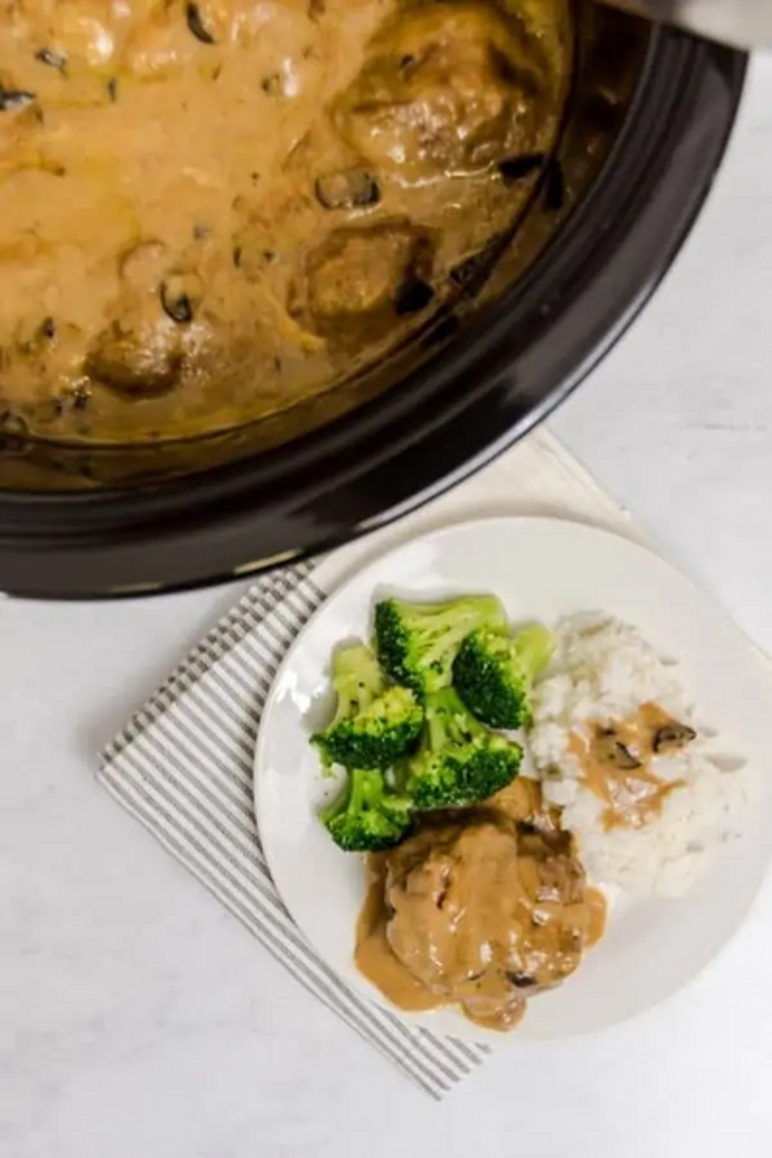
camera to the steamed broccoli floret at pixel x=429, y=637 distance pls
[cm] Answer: Its depth is about 106.5 centimetres.
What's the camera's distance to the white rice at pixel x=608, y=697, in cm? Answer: Maybe 106.9 centimetres.
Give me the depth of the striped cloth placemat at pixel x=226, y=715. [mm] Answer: Roughly 1085 millimetres.
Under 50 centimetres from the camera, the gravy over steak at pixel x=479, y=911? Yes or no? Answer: No.
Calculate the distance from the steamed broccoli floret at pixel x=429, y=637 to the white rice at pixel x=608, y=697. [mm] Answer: About 95 millimetres apart.
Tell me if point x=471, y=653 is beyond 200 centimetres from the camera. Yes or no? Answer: No.
